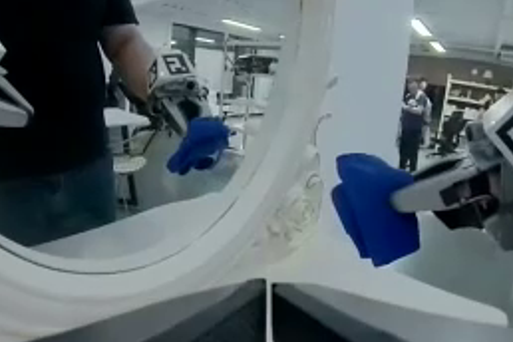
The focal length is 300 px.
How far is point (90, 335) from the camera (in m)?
0.06
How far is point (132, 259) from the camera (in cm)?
30.7
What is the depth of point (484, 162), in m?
0.26
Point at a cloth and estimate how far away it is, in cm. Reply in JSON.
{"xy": [376, 211], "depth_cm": 32.7}
